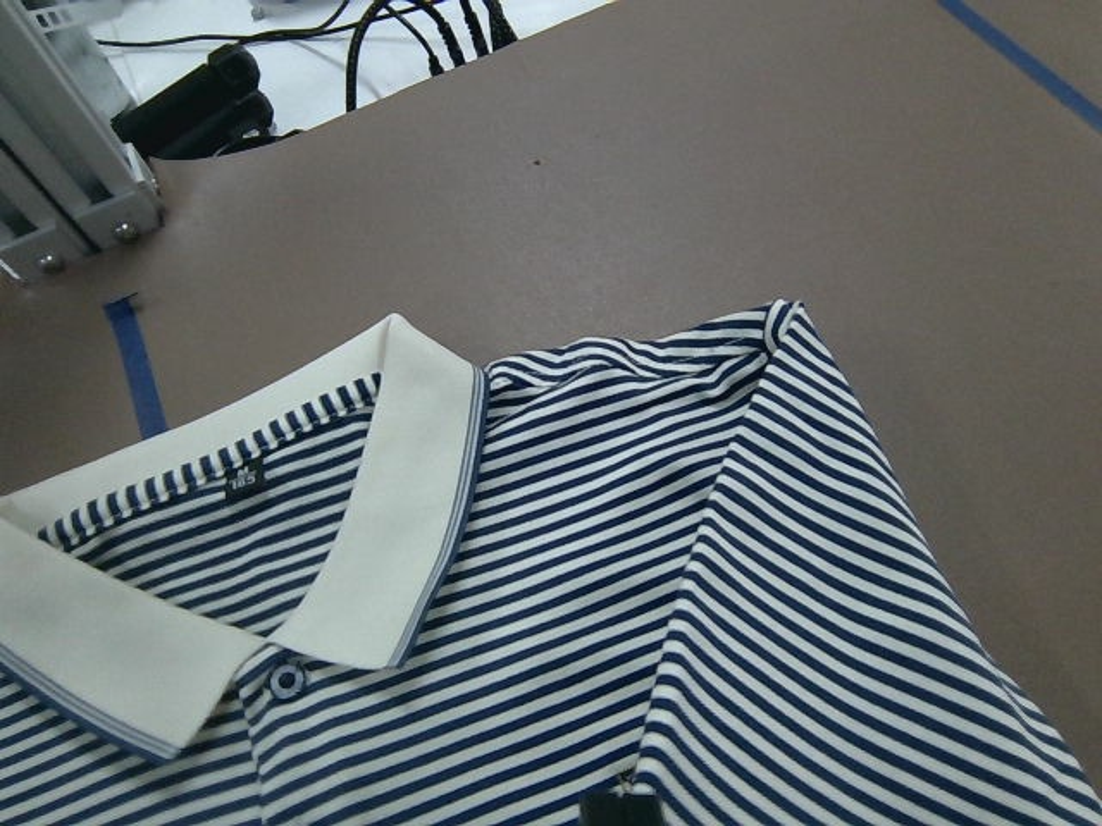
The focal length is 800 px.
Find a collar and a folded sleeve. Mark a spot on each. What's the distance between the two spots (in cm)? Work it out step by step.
Collar: pixel (379, 518), depth ≈ 26.9 cm
Folded sleeve: pixel (811, 568), depth ≈ 22.8 cm
Difference across the image ≈ 13.3 cm
Depth difference = 26.9 − 22.8 = 4.1 cm
Distance = √(difference across the image² + depth difference²) = √(13.3² + 4.1²) = 13.9 cm
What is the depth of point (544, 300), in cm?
31.7
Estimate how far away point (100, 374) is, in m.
0.319
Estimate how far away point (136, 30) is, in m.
0.600
